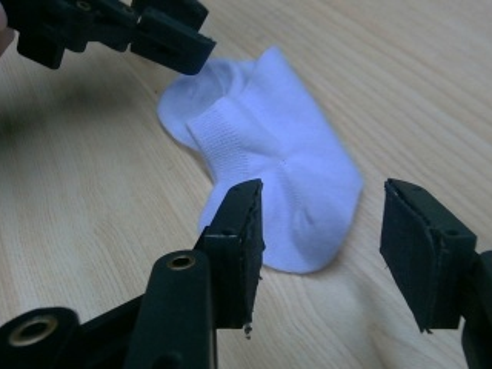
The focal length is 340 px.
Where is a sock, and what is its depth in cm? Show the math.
Position in the image: (239, 111)
Edges: (208, 199), (328, 124)
Size in the image = √((328 − 208)² + (199 − 124)²) = 142 px
Actual size ≈ 7.6 cm
Depth = focal length × actual size ÷ size in the image = 340 × 7.6 ÷ 142 = 18.2 cm
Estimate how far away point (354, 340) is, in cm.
13.1
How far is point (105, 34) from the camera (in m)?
0.158
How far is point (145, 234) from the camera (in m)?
0.163
